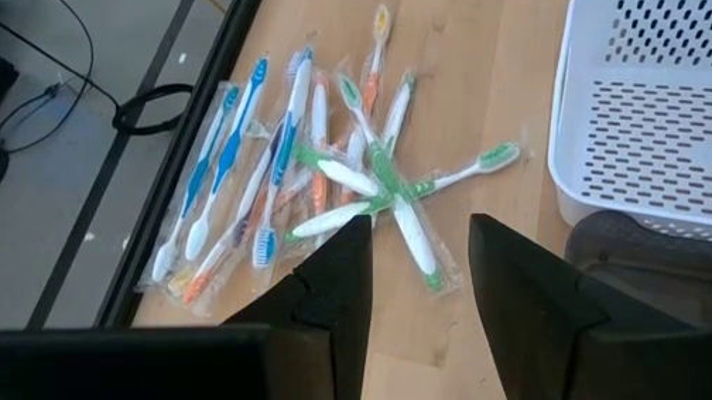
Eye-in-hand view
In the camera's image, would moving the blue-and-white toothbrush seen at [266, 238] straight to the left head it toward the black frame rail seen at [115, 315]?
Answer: yes
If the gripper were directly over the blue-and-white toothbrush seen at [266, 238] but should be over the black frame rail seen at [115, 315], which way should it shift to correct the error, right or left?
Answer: left
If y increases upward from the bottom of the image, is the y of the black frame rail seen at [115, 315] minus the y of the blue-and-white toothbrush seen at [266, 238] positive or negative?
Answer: negative
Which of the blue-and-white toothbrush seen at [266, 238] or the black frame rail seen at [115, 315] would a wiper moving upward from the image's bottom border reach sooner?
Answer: the black frame rail
